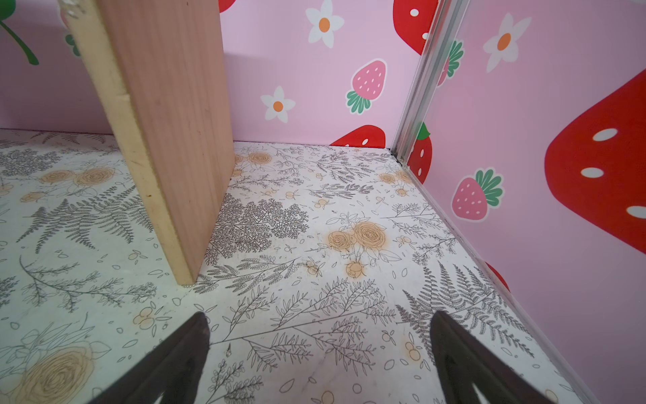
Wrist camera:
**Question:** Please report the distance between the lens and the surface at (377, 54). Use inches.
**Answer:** Close to 16.4 inches.

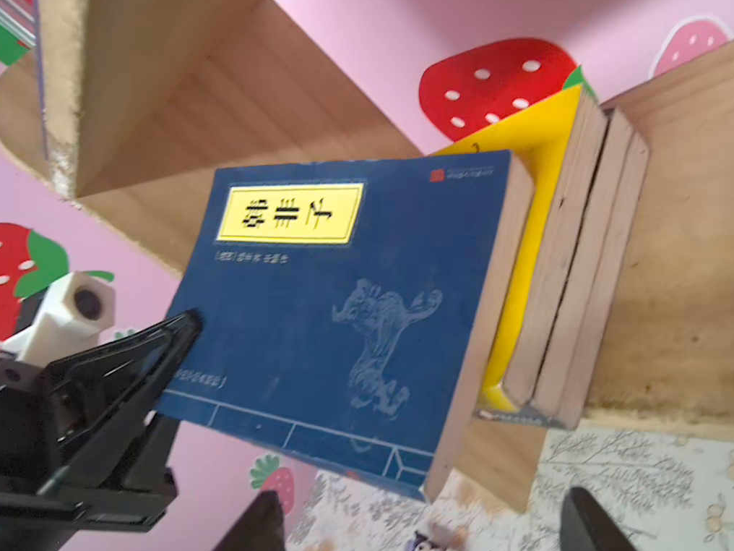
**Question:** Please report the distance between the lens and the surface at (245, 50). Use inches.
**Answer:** Close to 14.0 inches.

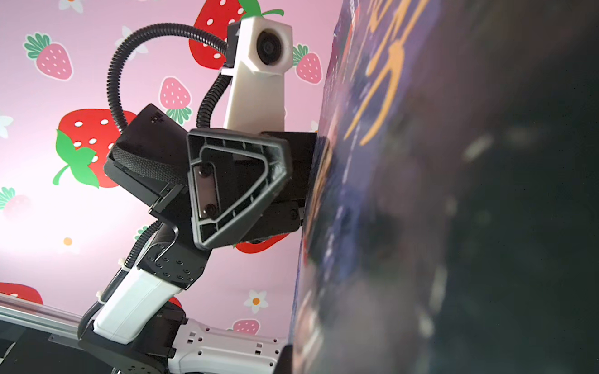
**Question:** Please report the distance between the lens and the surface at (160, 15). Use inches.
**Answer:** Close to 27.3 inches.

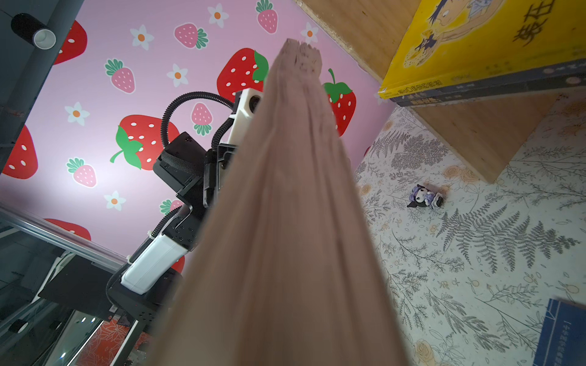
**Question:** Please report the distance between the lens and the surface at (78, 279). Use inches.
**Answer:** Close to 28.9 inches.

